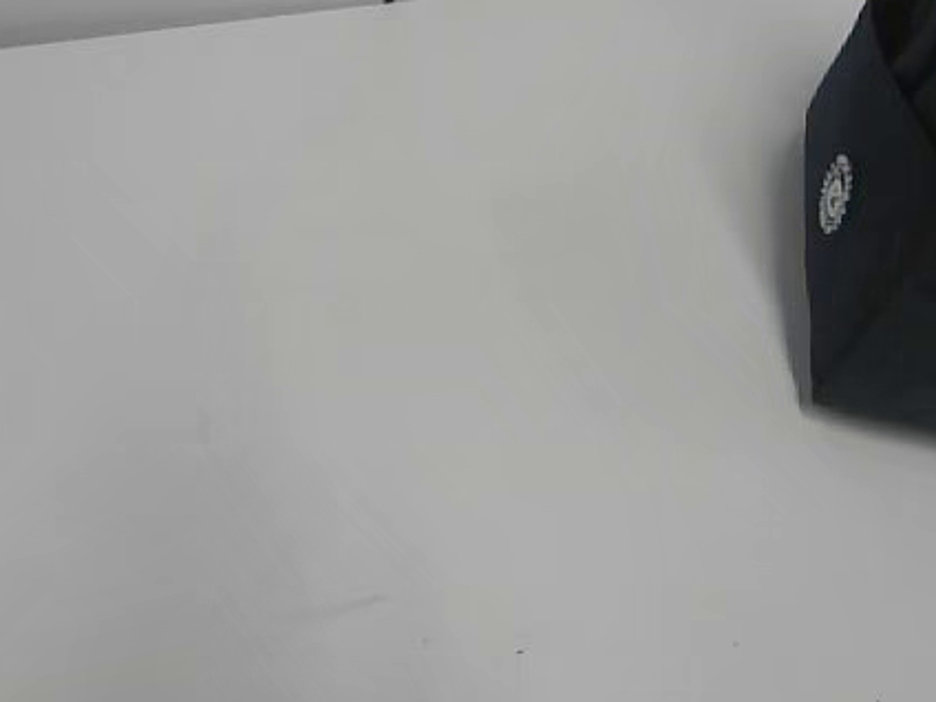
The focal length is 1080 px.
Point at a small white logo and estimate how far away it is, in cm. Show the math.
Location: (833, 201)
Opposite edges: (826, 233), (845, 156)
Size in pixels = √((845 - 826)² + (233 - 156)²) = 79 px
Actual size ≈ 3.3 cm
Distance from the camera = focal length × actual size / size in pixels = 1080 × 3.3 / 79 = 45.1 cm
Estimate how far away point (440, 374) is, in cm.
44.9
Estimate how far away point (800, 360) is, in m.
0.460
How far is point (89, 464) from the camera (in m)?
0.414
